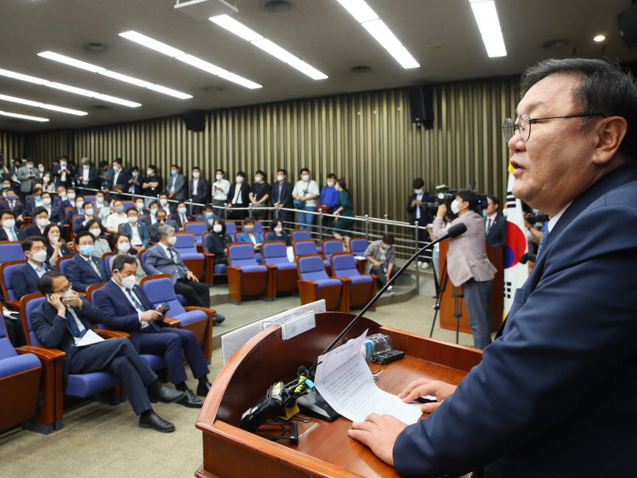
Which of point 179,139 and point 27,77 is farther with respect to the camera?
point 179,139

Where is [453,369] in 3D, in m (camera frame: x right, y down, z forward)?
(0.43, 0.42, 1.53)

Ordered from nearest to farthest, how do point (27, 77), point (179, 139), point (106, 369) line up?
1. point (106, 369)
2. point (27, 77)
3. point (179, 139)

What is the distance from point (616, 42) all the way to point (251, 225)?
585 cm

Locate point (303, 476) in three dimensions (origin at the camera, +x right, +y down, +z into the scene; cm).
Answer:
(-3, 41, 83)

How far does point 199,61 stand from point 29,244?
4.77 m

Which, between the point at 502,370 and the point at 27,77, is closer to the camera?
the point at 502,370

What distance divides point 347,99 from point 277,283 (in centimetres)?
530

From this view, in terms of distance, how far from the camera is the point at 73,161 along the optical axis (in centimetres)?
1432

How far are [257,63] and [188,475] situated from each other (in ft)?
22.5

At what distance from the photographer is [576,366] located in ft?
1.99

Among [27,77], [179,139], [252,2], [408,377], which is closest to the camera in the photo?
[408,377]

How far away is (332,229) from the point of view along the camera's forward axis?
8.20 meters

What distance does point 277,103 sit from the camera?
1080 cm

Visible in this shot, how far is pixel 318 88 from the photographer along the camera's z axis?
948 centimetres

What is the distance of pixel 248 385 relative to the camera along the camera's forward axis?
110cm

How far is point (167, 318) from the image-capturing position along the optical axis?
12.4ft

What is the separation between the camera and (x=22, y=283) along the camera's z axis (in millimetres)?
3973

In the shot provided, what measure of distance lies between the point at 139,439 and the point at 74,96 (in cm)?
944

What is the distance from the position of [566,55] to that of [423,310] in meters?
4.59

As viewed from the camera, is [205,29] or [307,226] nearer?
[205,29]

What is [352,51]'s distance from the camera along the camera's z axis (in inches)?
287

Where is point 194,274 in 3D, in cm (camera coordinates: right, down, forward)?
(-162, 46, 619)
